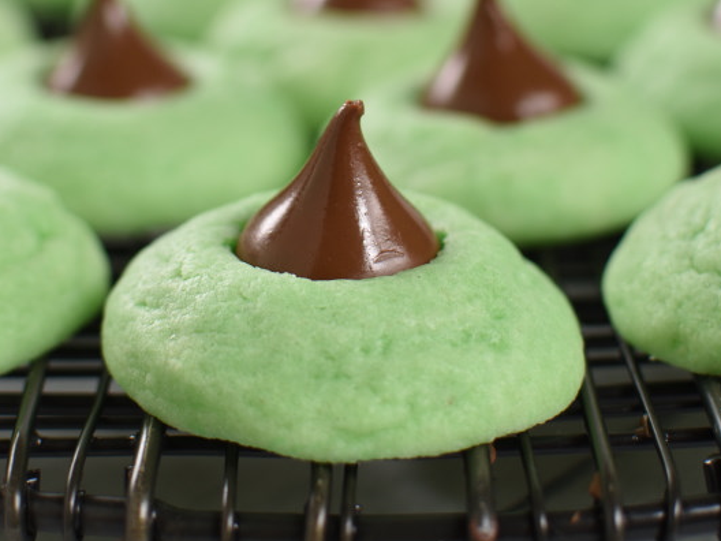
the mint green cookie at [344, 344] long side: 2.0 inches
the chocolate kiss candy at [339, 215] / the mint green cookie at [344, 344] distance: 0.6 inches
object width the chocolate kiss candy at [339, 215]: 0.8 inches
